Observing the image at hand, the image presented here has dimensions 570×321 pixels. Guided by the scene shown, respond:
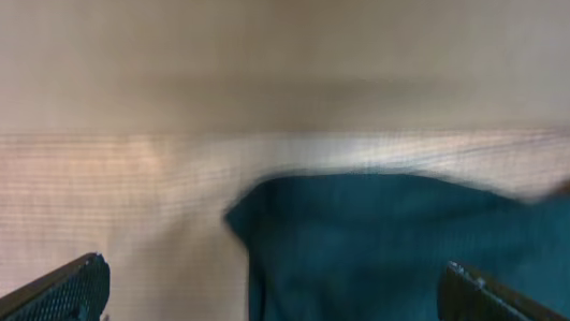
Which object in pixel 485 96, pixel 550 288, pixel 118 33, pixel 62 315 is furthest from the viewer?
pixel 118 33

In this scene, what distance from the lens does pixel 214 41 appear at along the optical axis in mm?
264

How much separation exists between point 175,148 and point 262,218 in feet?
0.26

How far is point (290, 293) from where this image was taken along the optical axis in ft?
0.69

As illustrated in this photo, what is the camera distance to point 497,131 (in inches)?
9.22

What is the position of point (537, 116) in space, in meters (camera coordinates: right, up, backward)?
(0.169, 0.030, -0.235)

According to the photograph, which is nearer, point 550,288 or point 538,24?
point 550,288

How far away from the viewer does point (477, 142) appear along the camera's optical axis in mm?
233

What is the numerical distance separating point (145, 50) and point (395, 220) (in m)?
0.22

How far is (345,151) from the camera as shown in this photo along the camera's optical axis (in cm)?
23.5

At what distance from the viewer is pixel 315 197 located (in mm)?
226

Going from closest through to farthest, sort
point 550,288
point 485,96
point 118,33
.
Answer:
point 550,288 → point 485,96 → point 118,33

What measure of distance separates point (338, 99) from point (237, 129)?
0.242 feet

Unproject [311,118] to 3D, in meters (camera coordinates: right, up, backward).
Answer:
(0.018, 0.029, -0.241)

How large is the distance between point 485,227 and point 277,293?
0.439ft

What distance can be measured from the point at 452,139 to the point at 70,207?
260mm

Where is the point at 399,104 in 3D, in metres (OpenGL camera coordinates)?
(0.079, 0.039, -0.243)

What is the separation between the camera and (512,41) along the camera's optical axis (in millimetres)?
254

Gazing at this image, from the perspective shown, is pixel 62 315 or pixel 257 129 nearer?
pixel 62 315

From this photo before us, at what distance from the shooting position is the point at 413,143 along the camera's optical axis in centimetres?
23.5

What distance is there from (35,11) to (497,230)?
0.38 m

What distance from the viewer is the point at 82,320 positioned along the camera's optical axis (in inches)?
3.29
